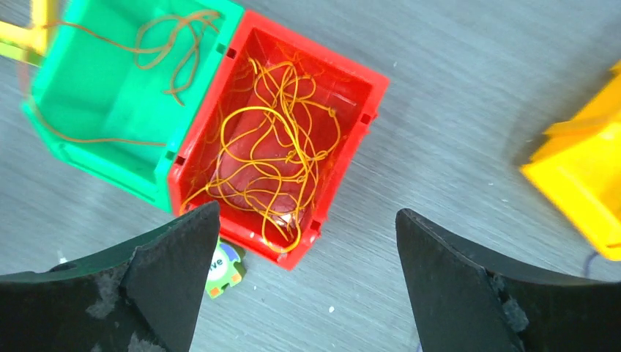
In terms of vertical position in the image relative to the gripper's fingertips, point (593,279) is further down.
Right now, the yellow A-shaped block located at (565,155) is 24 cm from the gripper tips.
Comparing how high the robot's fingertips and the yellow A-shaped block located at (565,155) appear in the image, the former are lower.
